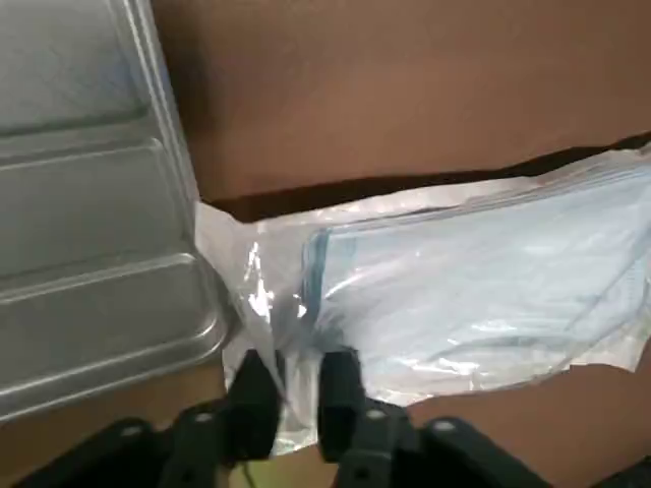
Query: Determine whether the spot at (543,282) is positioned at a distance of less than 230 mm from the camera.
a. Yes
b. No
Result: a.
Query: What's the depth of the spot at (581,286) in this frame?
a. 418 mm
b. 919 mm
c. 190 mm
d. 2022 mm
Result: c.
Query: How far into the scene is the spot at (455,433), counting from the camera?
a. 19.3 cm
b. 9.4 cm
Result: b.
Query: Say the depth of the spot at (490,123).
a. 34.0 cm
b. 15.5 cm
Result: b.
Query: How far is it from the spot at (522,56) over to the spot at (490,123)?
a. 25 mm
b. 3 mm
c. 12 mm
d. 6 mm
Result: a.
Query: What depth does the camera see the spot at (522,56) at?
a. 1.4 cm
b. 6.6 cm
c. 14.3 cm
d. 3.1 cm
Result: c.
